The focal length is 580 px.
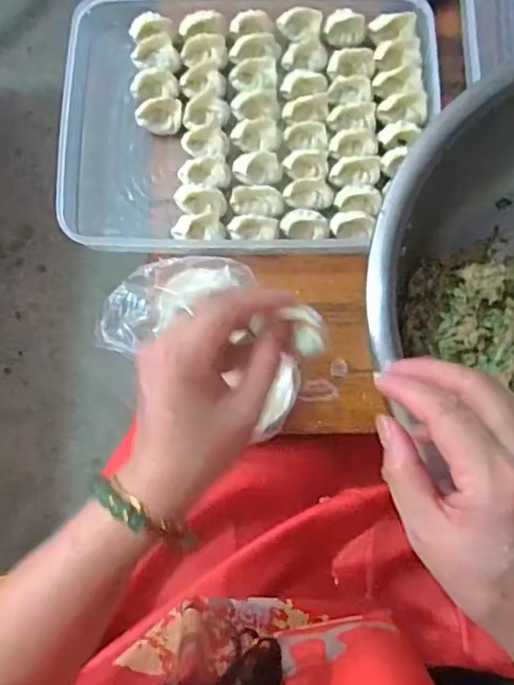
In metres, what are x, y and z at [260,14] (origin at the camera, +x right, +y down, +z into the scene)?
(0.003, -0.315, 0.575)

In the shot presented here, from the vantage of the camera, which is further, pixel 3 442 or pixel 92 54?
pixel 3 442

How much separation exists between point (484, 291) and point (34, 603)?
0.37 m

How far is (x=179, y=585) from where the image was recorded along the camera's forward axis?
478 millimetres

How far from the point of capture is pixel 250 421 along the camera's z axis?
31.2 cm

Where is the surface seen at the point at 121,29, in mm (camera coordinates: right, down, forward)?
(-133, -308, 589)

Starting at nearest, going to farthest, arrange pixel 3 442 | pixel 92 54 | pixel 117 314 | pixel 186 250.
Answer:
pixel 117 314
pixel 186 250
pixel 92 54
pixel 3 442

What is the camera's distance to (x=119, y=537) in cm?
31.1

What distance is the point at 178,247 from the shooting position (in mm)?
529

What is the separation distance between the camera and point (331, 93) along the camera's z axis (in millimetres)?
563

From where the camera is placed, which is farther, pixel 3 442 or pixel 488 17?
pixel 3 442

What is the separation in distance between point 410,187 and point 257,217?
0.16 metres

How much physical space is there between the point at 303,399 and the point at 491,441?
0.860 feet

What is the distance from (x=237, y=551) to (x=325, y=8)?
0.52 metres

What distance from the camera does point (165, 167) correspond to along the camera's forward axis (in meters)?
0.58

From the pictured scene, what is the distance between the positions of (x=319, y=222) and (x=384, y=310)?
0.16m

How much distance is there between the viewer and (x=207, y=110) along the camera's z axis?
0.56 meters

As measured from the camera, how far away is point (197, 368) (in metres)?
0.29

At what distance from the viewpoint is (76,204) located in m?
0.56

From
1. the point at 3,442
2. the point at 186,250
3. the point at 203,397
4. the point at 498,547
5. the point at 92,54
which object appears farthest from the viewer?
the point at 3,442

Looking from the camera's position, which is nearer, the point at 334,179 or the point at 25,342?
the point at 334,179

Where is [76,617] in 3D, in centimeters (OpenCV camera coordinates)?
(-9.8, 15.1, 31.3)

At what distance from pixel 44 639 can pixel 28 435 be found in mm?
794
